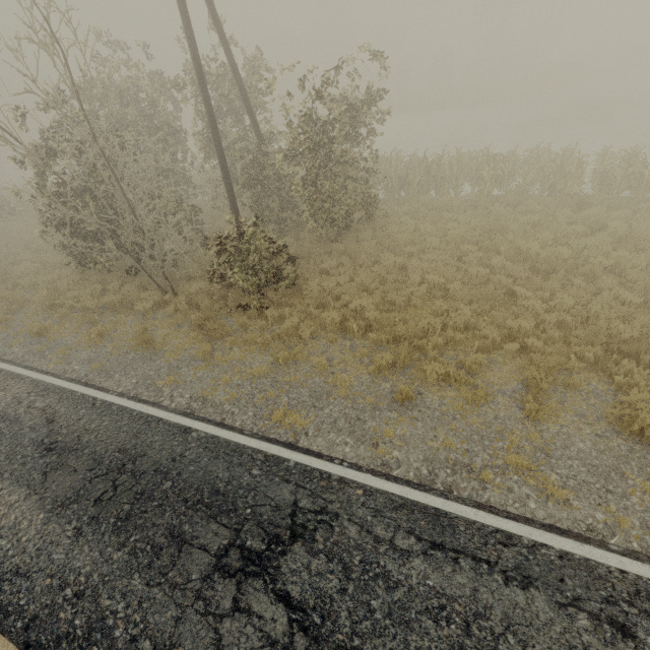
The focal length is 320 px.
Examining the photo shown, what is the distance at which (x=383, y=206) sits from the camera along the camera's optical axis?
1453cm

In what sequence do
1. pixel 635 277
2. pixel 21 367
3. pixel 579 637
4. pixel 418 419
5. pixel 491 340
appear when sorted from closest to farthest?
pixel 579 637 < pixel 418 419 < pixel 491 340 < pixel 635 277 < pixel 21 367

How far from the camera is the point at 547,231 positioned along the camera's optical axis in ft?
35.9

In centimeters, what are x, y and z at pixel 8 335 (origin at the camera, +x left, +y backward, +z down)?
(1059, -1088, 36)

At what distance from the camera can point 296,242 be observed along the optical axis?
14016 mm

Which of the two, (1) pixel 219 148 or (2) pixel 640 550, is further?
(1) pixel 219 148

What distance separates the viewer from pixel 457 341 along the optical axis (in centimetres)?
782

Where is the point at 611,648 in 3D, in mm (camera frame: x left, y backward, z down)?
(-3131, -3547, 3530)

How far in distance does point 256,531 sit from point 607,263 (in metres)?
11.0

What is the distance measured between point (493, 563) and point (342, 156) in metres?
10.8

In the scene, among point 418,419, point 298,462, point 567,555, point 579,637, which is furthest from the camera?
point 418,419

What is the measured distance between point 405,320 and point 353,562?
5579mm

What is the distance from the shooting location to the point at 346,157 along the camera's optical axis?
10.0m

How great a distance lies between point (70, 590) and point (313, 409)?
4495 mm

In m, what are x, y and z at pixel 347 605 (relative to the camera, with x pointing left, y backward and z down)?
(-0.29, -4.10, 3.54)

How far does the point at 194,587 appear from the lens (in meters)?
4.45

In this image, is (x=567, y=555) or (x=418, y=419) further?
(x=418, y=419)

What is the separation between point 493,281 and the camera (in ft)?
30.8

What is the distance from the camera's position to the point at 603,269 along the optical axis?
9.54 metres

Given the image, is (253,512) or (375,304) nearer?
(253,512)

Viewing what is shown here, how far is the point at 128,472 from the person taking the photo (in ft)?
19.7
